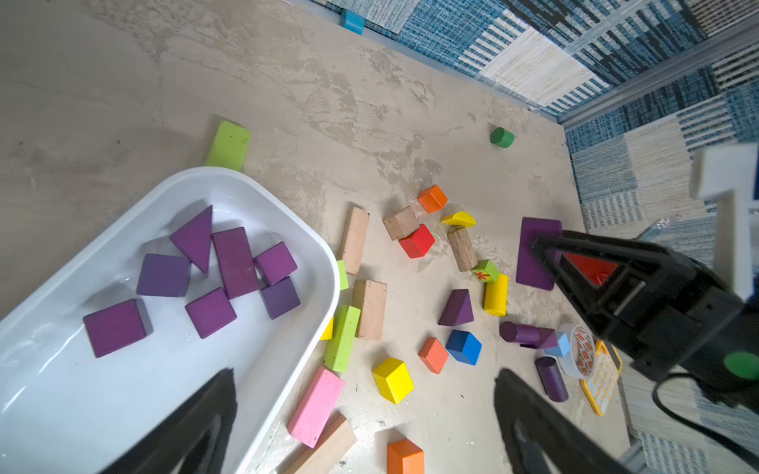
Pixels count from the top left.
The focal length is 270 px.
Q: For moving the white plastic oblong storage bin located at 83,405 to the purple brick located at 212,311, state the direction in the image: up or down.
A: up
Q: Is moving left what the purple brick located at 212,311 must do to come in line with the stationary gripper?
A: No.
Q: Determine if the white plastic oblong storage bin located at 83,405 sits right or left of the dark-purple wooden cube located at 280,297 in the picture.
A: left
Q: In the image, going from the white plastic oblong storage bin located at 83,405 to the dark-purple wooden cube located at 280,297, is the direction up or down?
A: up
